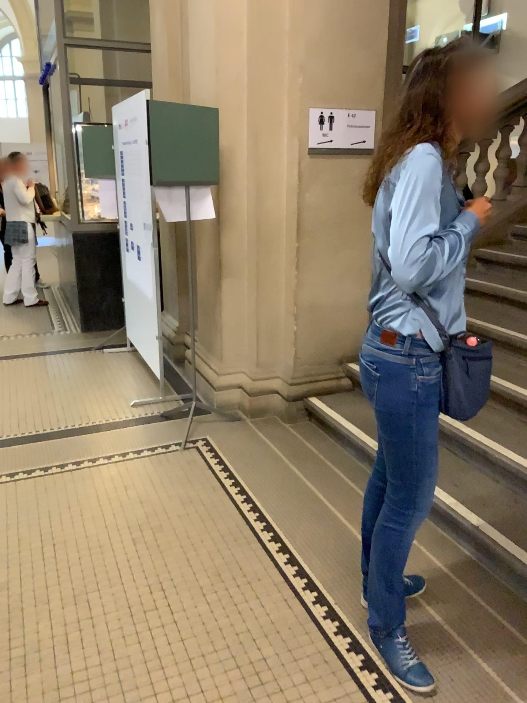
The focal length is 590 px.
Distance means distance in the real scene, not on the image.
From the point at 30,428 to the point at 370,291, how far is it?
8.43 feet

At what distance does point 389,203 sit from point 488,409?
6.11 feet

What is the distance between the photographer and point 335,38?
10.4 feet

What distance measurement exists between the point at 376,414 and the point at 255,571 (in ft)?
3.19

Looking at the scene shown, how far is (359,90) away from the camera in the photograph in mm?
3283

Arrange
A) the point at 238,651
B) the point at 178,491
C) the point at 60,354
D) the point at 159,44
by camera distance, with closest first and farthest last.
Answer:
1. the point at 238,651
2. the point at 178,491
3. the point at 159,44
4. the point at 60,354

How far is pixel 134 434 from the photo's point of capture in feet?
11.3

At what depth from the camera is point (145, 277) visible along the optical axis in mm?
3873

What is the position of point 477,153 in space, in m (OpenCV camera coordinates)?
(1.61, -1.47, 4.43)

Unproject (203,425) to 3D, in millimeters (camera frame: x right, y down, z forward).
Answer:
(-377, 467, 3596)

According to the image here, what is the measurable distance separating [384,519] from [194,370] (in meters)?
2.59

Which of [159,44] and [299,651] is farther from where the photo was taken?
[159,44]

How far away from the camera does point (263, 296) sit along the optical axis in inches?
144

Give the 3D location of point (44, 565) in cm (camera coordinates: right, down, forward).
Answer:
(-87, 85, 231)

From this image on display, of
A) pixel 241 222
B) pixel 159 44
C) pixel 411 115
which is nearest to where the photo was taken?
pixel 411 115

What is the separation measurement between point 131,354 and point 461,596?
347 cm

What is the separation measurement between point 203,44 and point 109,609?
3192mm

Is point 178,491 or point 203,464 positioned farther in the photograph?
point 203,464

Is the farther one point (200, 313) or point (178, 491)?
point (200, 313)

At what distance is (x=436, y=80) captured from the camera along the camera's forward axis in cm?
151

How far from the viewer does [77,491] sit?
9.30 feet

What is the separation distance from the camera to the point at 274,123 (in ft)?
10.9

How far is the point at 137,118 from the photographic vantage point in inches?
142
